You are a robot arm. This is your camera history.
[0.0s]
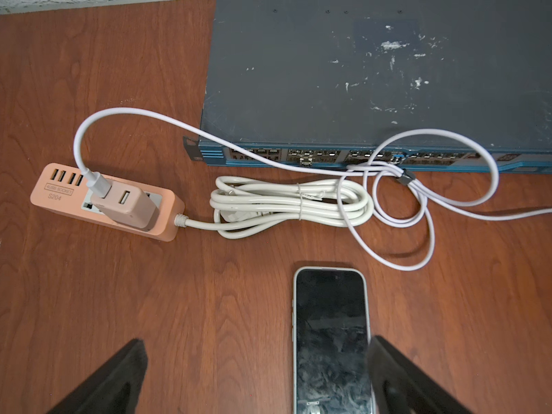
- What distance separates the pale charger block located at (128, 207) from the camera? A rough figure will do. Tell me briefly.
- Roughly 19 cm.
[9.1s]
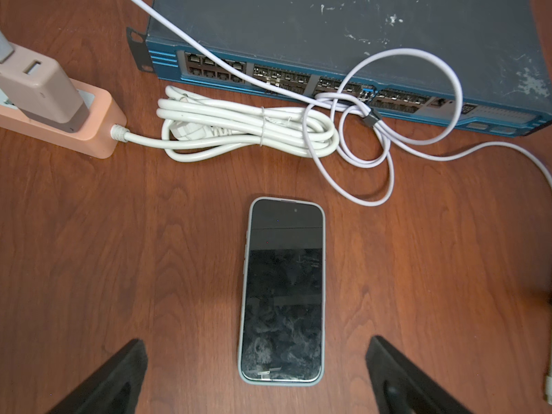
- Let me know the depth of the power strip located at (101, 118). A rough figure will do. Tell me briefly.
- Its depth is about 19 cm.
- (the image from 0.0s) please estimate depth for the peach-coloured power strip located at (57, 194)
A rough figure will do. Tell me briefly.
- Looks like 24 cm.
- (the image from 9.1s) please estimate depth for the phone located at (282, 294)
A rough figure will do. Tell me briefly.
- Somewhere near 20 cm.
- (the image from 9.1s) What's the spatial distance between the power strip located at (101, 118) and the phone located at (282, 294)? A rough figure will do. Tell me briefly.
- Roughly 21 cm.
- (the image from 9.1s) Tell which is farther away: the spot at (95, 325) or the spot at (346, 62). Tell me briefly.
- The more distant is the spot at (346, 62).
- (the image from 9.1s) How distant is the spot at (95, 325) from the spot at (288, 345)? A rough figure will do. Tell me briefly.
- 16 cm or so.
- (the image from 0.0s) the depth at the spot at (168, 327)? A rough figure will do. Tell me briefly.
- Depth: 23 cm.
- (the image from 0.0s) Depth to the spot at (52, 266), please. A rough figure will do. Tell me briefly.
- 24 cm or so.
